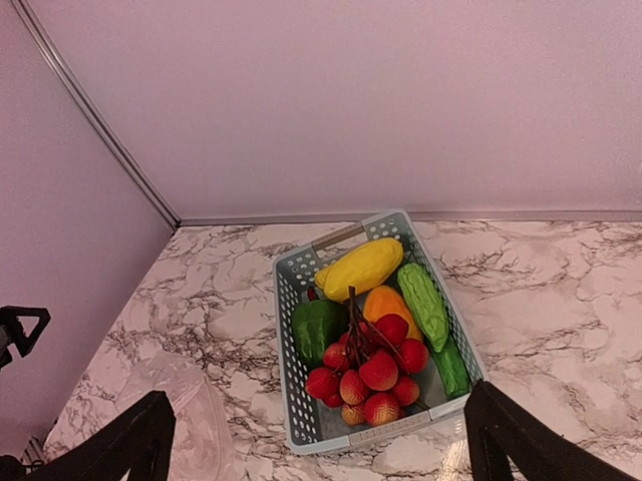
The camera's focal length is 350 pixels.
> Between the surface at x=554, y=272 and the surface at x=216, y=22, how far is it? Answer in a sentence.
The actual distance between the surface at x=216, y=22 and the surface at x=554, y=272 is close to 24.6 inches.
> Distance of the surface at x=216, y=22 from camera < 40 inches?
Yep.
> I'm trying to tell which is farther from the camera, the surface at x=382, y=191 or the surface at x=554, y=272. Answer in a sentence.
Of the surface at x=382, y=191 and the surface at x=554, y=272, the one farther from the camera is the surface at x=382, y=191.
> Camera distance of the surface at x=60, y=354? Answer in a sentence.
The camera is separated from the surface at x=60, y=354 by 25.6 inches.
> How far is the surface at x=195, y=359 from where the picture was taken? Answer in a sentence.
The surface at x=195, y=359 appears at a camera distance of 21.7 inches.
